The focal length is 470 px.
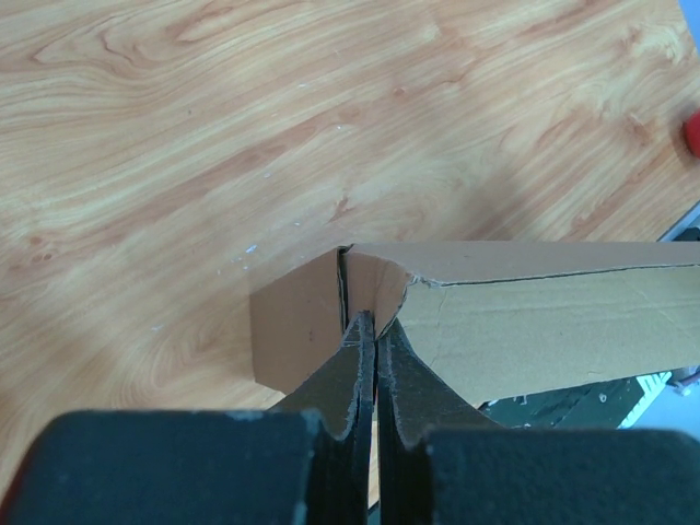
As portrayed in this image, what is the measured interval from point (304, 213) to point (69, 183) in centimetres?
14.8

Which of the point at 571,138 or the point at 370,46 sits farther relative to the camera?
the point at 571,138

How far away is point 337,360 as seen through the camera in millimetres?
103

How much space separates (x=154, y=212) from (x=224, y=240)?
47 millimetres

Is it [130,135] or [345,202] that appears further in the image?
[345,202]

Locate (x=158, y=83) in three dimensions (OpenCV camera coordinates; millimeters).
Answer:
(-126, -118, 319)

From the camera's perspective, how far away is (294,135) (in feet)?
1.153

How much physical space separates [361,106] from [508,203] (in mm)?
158

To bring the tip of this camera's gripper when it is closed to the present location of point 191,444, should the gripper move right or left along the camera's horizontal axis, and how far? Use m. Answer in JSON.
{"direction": "left", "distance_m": 0.019}

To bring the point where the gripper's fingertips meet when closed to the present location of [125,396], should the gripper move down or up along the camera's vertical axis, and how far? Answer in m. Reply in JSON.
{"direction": "down", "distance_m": 0.065}

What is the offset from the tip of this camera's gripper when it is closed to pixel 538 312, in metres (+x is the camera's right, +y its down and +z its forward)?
(0.072, 0.002, 0.047)

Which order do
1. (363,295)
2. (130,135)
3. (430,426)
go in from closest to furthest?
(430,426), (363,295), (130,135)

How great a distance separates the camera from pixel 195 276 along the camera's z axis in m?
0.321

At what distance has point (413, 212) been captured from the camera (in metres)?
0.384

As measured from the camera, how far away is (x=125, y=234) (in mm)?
307

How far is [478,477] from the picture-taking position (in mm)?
30

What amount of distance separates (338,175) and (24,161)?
0.197 m

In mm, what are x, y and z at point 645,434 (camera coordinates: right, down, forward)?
(21, 12, 31)

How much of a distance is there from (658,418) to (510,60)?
1.305 ft

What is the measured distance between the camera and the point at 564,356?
20.0cm

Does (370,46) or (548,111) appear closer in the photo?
(370,46)

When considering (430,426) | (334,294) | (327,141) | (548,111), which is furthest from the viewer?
(548,111)

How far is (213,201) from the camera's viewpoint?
0.328 meters

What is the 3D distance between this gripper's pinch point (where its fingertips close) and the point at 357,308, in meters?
0.012

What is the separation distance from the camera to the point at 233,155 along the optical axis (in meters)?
0.334

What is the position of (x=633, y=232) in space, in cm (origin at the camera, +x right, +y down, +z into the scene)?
(30.0, -3.2, 47.9)

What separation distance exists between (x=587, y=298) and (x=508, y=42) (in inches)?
12.52
